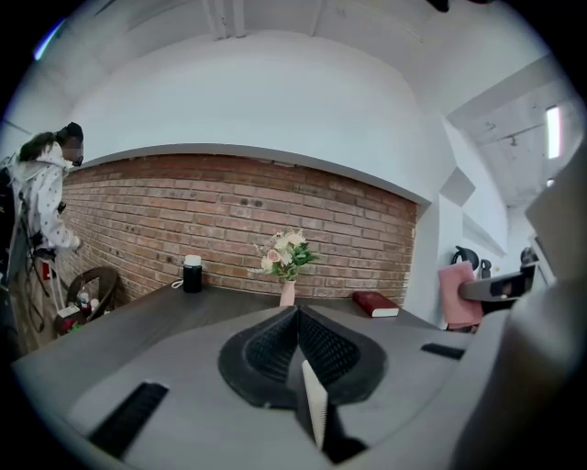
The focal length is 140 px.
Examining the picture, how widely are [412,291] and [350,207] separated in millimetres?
751

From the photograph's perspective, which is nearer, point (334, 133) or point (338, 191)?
point (334, 133)

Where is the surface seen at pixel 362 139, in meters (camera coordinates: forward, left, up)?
(0.607, -0.356, 0.516)

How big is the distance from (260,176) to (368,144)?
0.598m

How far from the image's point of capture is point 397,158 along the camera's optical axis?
64.3 cm

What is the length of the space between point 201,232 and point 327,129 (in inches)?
32.11

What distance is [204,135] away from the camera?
0.489 m

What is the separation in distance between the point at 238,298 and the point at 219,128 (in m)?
0.781

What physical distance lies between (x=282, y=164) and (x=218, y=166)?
33.8 cm

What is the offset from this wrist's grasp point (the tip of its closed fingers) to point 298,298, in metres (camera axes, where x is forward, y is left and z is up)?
(0.548, -0.005, -0.265)

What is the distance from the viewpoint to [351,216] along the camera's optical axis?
0.737 metres

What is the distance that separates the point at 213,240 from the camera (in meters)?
0.627

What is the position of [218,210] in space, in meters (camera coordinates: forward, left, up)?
(0.633, 0.386, 0.125)

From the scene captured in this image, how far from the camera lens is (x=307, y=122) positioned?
56.2 centimetres

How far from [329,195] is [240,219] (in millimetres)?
480

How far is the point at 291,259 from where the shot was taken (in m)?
0.467

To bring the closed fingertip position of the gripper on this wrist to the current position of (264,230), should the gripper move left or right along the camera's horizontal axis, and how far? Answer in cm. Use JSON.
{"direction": "left", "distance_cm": 16.2}

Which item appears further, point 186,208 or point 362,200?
point 362,200

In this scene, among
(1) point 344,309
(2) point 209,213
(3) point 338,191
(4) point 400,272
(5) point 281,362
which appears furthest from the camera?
(4) point 400,272

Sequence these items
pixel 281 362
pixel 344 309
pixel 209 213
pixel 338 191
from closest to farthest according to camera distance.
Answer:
pixel 281 362, pixel 344 309, pixel 209 213, pixel 338 191

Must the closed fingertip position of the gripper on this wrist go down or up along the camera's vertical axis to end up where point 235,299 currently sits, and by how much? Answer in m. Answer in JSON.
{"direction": "down", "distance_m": 0.223}

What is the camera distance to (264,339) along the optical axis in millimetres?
67

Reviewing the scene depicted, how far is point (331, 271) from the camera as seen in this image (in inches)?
28.13

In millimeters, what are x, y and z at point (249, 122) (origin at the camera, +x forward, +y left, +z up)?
(520, 219, 528)

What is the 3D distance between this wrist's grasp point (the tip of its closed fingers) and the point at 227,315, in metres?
0.446

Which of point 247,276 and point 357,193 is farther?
point 357,193

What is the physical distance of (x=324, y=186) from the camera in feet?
2.340
